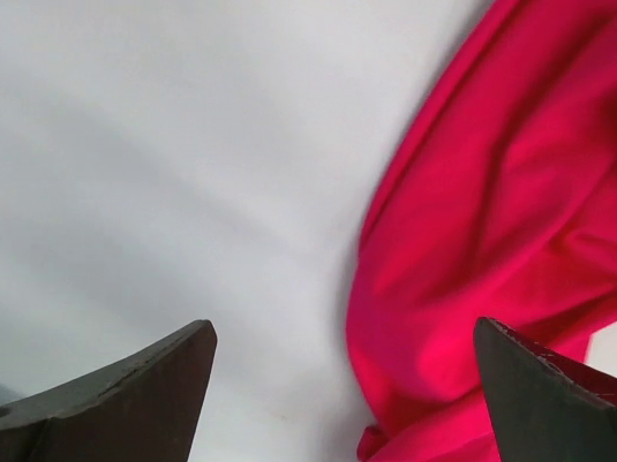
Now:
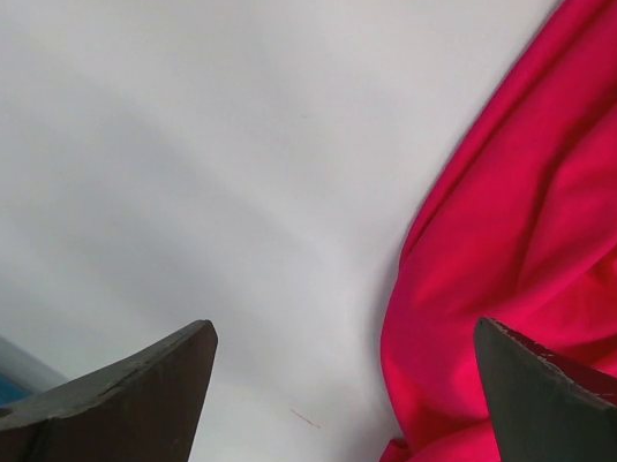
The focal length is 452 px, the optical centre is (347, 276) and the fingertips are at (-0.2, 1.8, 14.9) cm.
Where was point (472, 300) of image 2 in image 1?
[433, 284]
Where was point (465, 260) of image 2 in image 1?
[422, 245]
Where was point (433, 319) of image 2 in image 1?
[395, 306]
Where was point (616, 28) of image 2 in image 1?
[552, 3]
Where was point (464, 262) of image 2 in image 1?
[421, 246]
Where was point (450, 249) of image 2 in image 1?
[406, 235]
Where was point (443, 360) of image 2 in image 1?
[407, 346]
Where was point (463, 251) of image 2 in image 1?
[419, 236]
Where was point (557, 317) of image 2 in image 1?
[517, 294]
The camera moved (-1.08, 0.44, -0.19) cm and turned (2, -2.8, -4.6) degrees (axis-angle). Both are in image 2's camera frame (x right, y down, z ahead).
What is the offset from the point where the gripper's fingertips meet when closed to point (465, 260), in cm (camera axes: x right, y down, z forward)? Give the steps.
In image 1: (422, 245)
Lens distortion: small
With the camera's turn undone = (422, 245) rotated by (-2, 2.8, 4.6) degrees = (446, 268)
Shift in x = 446 - 465 = -19 px
Pixels from centre = 446 - 347 = 99 px
Depth = (focal length * move right - pixels from centre * move ahead) / shift = (452 * (-1.08) - 99 * (-0.19)) / (-19) = (-488.16 - (-18.81)) / (-19) = -469.35 / (-19) = 24.7 cm
Right of the camera = (x - centre x) * depth / focal length = (465 - 347) * 24.7 / 452 = 6.4 cm
Down from the camera = (y - centre y) * depth / focal length = (260 - 276) * 24.7 / 452 = -0.9 cm
From the fingertips = (right, down, depth) - fingertips = (6.4, -0.9, 24.7) - (-0.2, 1.8, 14.9) = (6.6, -2.7, 9.8) cm
Between the fingers? no
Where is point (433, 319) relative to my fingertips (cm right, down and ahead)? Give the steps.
In image 1: (395, 306)
Lens distortion: small
With the camera's turn undone = (395, 306) rotated by (-2, 2.8, 4.6) degrees = (414, 327)
Shift in x = 414 - 433 = -19 px
Pixels from centre = 414 - 347 = 67 px
Depth = (focal length * move right - pixels from centre * move ahead) / shift = (452 * (-1.08) - 67 * (-0.19)) / (-19) = (-488.16 - (-12.73)) / (-19) = -475.43 / (-19) = 25.0 cm
Right of the camera = (x - centre x) * depth / focal length = (433 - 347) * 25.0 / 452 = 4.8 cm
Down from the camera = (y - centre y) * depth / focal length = (319 - 276) * 25.0 / 452 = 2.4 cm
From the fingertips = (right, down, depth) - fingertips = (4.8, 2.4, 25.0) - (-0.2, 1.8, 14.9) = (5.0, 0.6, 10.1) cm
Between the fingers? no
